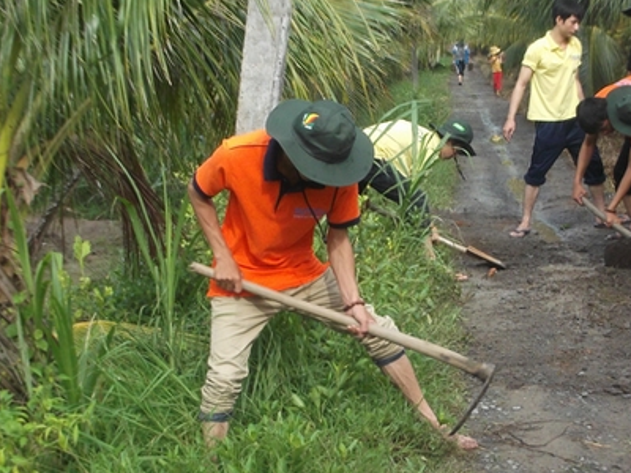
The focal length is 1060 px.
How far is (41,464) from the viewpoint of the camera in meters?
4.04

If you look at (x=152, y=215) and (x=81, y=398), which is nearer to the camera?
(x=81, y=398)

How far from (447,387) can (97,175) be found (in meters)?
2.04

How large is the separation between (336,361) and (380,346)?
1.87 ft

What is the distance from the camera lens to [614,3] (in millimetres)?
14064

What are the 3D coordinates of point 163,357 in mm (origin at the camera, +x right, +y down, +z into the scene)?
(-693, 550, 4859)

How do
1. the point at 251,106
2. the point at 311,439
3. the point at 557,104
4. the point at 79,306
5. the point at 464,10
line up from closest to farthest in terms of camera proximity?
1. the point at 311,439
2. the point at 251,106
3. the point at 79,306
4. the point at 557,104
5. the point at 464,10

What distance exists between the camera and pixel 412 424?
4476 millimetres

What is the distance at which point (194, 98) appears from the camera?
18.2 ft

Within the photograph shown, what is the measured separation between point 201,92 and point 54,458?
2.07m

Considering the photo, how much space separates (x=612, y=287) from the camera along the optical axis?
7.14m

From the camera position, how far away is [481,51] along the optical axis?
64.5m

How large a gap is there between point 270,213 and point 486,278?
149 inches

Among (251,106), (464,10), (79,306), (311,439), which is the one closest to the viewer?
(311,439)

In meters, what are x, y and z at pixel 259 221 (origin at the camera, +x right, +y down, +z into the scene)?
(-0.22, -0.06, 4.19)

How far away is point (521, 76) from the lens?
8.62 metres

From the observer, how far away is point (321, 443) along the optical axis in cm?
408

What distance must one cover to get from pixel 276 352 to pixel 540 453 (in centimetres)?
123

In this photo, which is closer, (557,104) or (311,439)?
(311,439)

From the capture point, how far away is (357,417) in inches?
175

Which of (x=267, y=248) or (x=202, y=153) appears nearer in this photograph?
(x=267, y=248)

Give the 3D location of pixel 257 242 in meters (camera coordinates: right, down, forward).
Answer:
(-0.23, 0.02, 4.25)

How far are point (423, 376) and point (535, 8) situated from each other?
12613 mm
